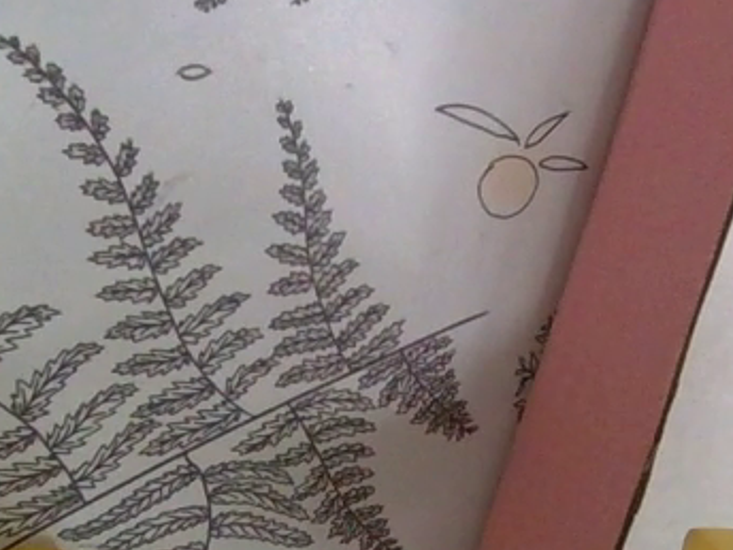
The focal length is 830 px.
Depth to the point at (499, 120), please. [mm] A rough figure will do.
101 millimeters
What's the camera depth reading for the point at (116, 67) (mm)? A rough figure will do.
83 millimeters
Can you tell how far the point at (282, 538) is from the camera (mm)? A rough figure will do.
102 millimeters
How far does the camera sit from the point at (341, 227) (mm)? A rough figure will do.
96 millimeters
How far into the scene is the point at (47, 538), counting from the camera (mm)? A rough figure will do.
91 millimeters
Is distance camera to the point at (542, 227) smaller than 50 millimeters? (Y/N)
N
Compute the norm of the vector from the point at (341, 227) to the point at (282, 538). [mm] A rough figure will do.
39 millimeters
